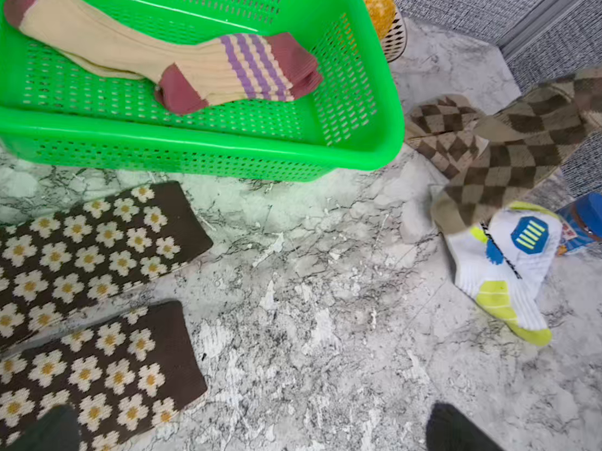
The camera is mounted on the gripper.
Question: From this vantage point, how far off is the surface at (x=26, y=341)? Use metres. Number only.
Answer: 0.218

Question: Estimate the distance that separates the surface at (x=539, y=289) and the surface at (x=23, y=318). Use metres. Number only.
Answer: 0.566

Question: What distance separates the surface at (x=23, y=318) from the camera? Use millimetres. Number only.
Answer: 219

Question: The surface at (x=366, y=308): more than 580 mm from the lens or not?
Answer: Nope.

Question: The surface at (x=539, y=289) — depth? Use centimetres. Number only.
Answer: 51.9

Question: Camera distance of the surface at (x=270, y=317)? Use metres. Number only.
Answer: 0.318

